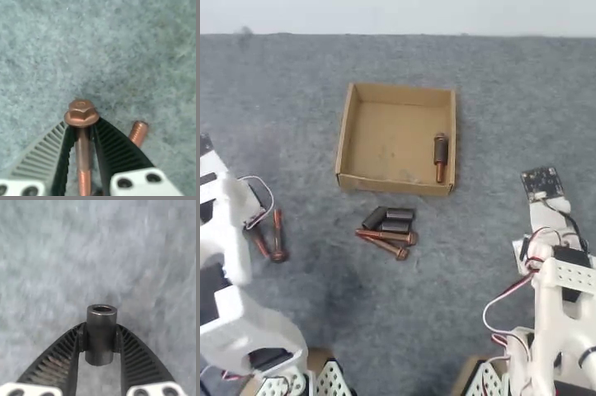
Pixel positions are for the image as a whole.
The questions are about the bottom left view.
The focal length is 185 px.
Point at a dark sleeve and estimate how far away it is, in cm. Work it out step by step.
Location: (100, 333)
Endpoints: (99, 365), (102, 304)
Span in pixels = √((102 − 99)² + (365 − 304)²) = 61 px
Actual span ≈ 3.8 cm
Distance = focal length × actual span / span in pixels = 185 × 3.8 / 61 = 11.5 cm
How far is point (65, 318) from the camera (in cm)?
12.8
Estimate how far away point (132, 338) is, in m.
0.108
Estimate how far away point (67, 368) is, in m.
0.086
